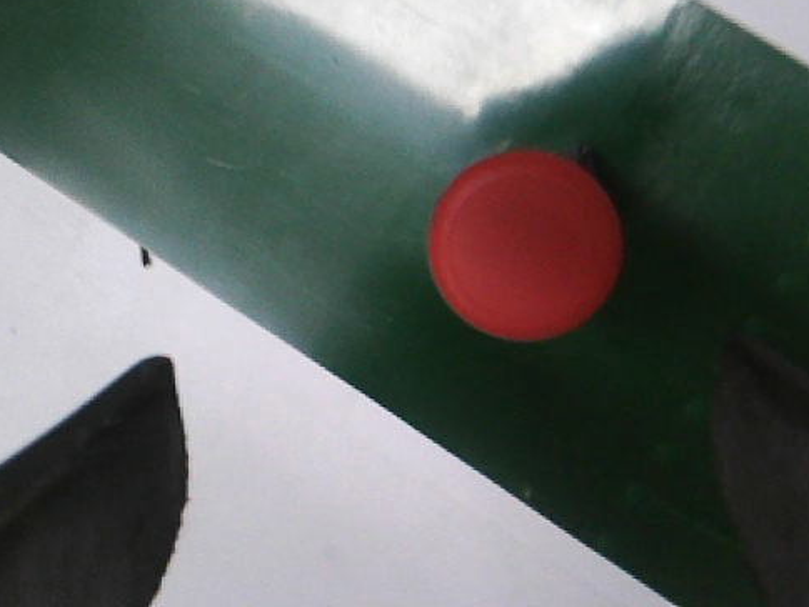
Input: Can the hand, opened 0.017 m, get around the red button?
Output: no
